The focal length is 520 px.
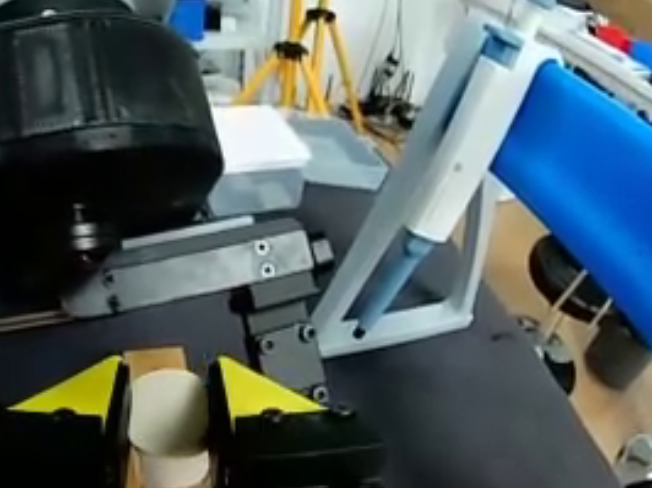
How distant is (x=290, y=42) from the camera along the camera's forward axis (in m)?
1.658

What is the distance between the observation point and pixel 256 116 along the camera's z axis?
58.3cm

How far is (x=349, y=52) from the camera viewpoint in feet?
8.335

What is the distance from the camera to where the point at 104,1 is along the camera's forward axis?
134 millimetres

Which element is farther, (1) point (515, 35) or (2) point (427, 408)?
(2) point (427, 408)

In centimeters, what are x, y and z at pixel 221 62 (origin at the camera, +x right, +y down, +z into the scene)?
(-44.5, -80.7, 217.2)

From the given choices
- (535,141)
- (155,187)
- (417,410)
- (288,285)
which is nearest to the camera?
(155,187)

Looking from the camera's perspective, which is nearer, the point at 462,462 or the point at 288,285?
the point at 288,285

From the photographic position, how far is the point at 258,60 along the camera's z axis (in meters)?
2.142

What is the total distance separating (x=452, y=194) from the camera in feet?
0.897

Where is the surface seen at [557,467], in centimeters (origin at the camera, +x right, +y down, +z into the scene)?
(20.0, 18.0, 36.5)

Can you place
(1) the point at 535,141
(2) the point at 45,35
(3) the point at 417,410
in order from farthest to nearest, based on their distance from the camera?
(3) the point at 417,410 > (1) the point at 535,141 > (2) the point at 45,35

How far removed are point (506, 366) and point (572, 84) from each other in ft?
0.918

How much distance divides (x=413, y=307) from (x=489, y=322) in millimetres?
79

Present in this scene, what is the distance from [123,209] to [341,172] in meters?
0.482

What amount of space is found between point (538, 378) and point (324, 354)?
0.202 meters

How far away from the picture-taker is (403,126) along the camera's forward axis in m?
2.640

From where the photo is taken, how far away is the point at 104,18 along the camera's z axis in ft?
0.264

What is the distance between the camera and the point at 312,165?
55.0cm

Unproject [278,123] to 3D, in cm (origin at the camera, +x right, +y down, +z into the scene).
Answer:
(-5.2, -13.6, 57.7)

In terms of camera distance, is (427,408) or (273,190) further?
(273,190)

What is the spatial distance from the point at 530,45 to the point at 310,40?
6.434 feet

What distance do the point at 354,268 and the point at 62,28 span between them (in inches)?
12.05
